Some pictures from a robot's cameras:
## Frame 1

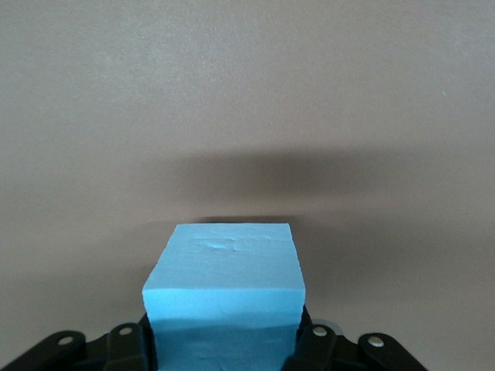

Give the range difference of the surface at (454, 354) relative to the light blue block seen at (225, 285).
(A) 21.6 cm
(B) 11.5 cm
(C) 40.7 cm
B
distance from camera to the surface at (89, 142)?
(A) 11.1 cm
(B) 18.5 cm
B
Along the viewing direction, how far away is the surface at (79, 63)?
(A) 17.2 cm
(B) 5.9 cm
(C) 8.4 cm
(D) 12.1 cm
A
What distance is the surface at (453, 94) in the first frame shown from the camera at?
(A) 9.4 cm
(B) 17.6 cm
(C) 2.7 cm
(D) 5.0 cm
B
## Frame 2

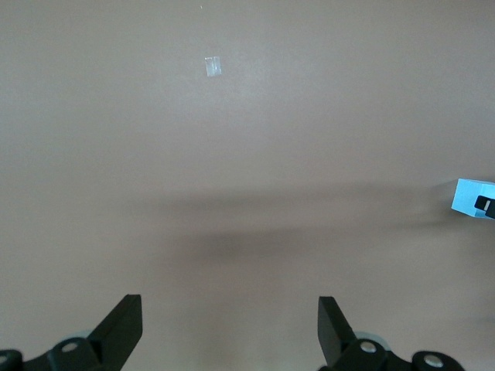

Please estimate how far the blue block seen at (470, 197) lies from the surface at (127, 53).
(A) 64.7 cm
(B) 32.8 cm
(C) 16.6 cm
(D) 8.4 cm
A
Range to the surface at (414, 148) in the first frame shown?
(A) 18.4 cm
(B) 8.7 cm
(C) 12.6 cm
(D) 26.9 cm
A
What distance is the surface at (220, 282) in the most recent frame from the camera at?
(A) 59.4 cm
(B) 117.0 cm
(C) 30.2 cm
A
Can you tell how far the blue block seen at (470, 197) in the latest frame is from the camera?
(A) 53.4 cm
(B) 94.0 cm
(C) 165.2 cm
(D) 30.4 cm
A
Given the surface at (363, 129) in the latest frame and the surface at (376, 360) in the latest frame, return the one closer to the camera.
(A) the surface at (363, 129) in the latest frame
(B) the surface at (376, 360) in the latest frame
B
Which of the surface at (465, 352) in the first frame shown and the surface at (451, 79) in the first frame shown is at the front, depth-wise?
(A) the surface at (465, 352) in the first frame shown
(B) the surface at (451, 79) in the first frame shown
B
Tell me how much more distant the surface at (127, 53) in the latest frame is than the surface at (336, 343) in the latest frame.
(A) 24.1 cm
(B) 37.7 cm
B
